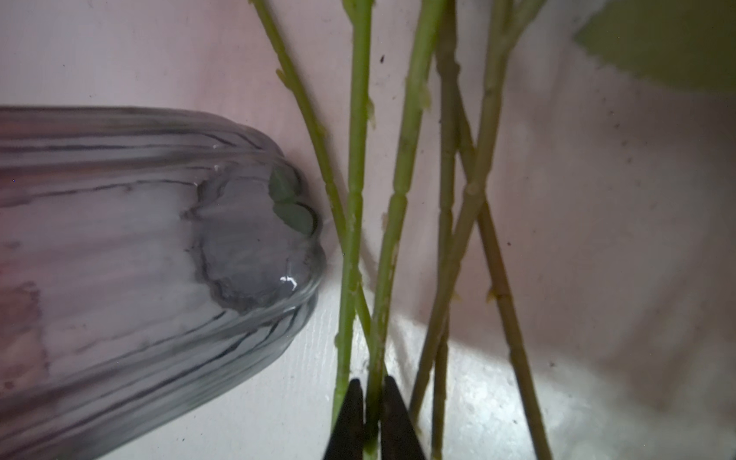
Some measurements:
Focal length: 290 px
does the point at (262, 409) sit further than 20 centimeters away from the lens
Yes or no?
No.
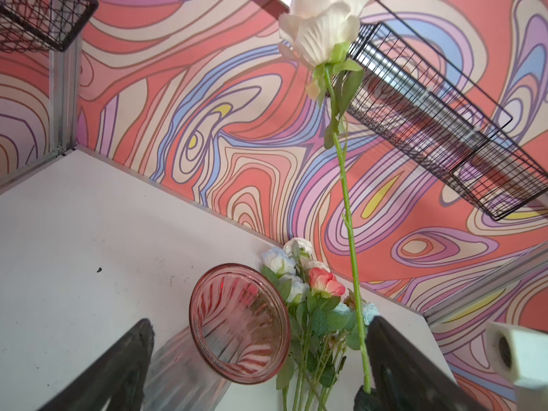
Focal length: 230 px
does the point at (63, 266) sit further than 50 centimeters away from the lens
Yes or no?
No.
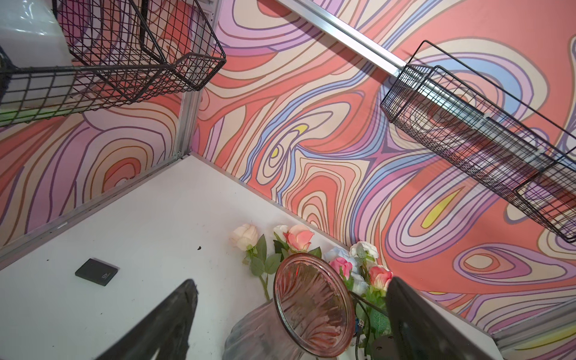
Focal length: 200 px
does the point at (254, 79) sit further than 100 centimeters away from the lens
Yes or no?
No.
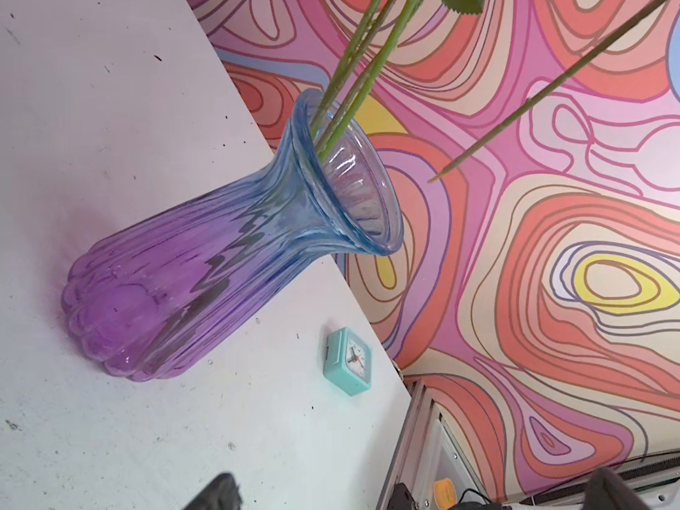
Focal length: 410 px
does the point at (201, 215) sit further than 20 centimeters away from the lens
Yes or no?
Yes.
